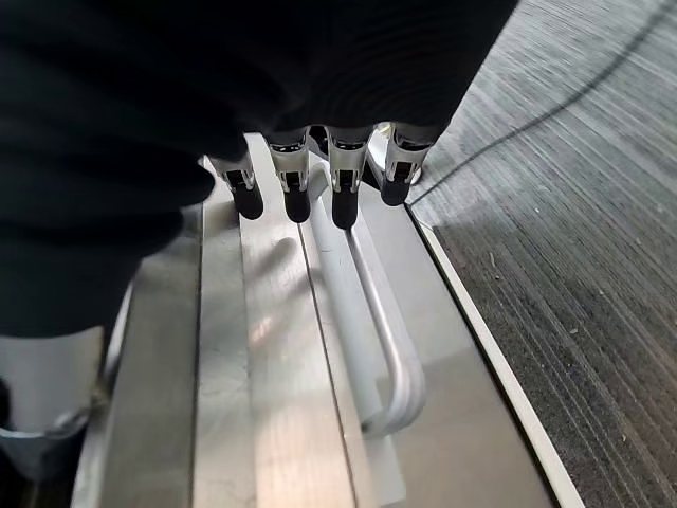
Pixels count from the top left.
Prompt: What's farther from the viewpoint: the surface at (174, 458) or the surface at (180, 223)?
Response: the surface at (174, 458)

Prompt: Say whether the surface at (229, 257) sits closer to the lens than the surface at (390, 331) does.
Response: nope

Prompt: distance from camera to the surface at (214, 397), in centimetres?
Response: 11.6 cm

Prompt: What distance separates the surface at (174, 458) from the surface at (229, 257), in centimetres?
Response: 8.6 cm

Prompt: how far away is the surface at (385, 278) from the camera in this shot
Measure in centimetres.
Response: 12.5 cm

